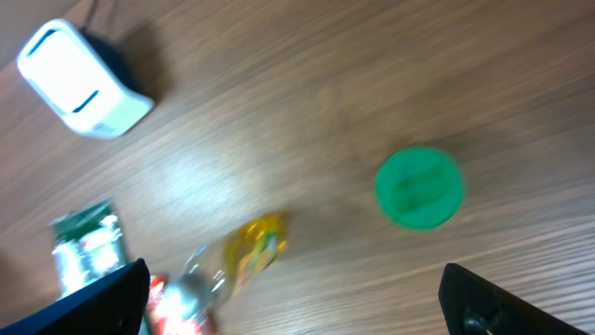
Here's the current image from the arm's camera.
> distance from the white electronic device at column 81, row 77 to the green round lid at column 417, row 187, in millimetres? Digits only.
394
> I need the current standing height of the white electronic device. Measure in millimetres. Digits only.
87
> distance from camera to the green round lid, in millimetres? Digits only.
275
